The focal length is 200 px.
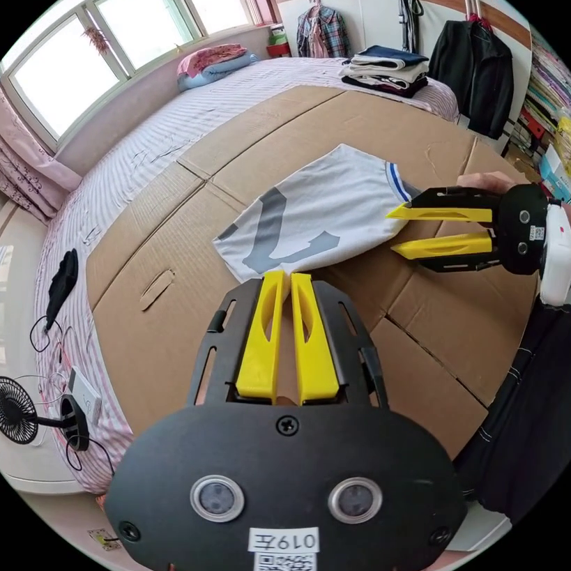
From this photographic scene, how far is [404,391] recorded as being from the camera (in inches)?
8.59

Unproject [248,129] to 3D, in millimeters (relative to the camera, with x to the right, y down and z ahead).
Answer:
(-119, -503, 503)

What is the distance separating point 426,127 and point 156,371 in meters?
0.90

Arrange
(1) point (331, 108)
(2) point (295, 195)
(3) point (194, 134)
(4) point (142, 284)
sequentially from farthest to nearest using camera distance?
(3) point (194, 134) > (1) point (331, 108) > (4) point (142, 284) > (2) point (295, 195)

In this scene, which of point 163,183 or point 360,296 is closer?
point 360,296

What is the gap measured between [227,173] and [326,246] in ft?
1.11

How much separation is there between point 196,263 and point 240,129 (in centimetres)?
50.1

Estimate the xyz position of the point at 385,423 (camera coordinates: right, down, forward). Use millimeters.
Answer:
(31, 44, 49)

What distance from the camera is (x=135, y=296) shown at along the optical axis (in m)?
0.37

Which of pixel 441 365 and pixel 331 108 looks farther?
pixel 331 108

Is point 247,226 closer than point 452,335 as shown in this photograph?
No

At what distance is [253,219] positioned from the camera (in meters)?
0.34

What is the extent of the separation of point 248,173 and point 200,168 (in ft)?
0.61

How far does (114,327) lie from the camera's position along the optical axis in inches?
14.13

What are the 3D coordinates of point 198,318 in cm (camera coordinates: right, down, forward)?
(-15.0, 5.8, 31.8)

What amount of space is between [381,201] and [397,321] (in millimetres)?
193

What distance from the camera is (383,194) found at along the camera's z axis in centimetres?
28.4

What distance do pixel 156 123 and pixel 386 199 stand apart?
164.3 centimetres

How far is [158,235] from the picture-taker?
16.36 inches

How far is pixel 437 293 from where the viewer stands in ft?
0.81

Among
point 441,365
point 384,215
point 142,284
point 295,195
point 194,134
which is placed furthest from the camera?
point 194,134

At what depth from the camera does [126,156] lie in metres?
0.81

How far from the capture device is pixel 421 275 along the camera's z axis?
0.855 feet
